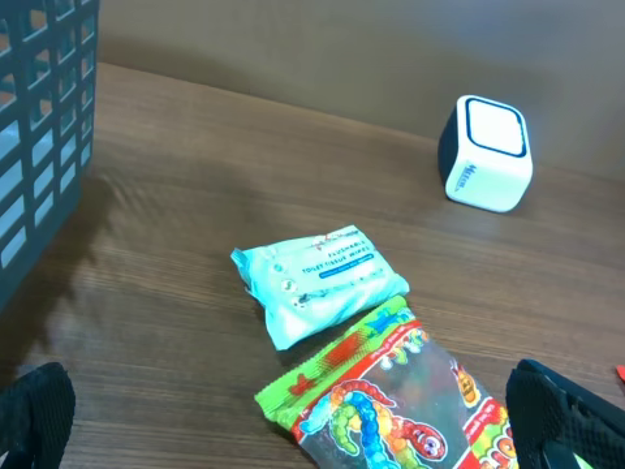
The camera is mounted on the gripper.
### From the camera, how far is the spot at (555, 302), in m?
0.403 meters

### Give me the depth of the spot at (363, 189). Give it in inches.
18.5 inches

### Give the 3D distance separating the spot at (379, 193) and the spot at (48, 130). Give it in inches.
12.8 inches

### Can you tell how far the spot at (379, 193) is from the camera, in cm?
47.0 centimeters

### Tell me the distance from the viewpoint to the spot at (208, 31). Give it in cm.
53.7 centimeters

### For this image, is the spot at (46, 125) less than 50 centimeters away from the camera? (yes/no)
yes

